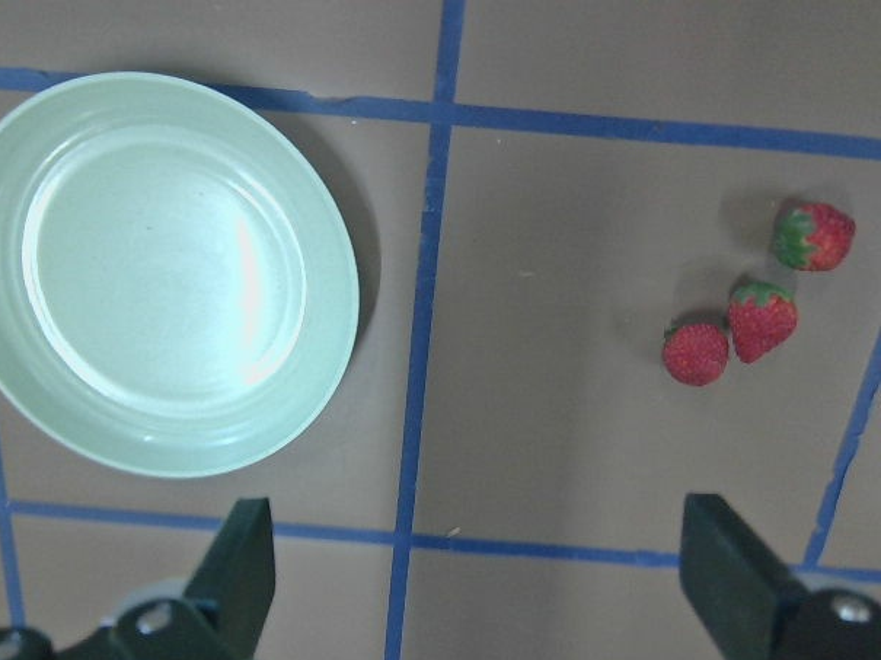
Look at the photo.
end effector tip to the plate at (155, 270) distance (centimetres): 24.6
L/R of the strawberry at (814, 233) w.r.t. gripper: right
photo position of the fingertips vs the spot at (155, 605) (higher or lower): higher
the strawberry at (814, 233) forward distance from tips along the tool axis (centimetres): 16.5
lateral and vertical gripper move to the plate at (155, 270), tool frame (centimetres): left by 15.2, then up by 3.8
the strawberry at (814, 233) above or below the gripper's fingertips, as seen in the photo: above
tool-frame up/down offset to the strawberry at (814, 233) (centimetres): up by 5.8
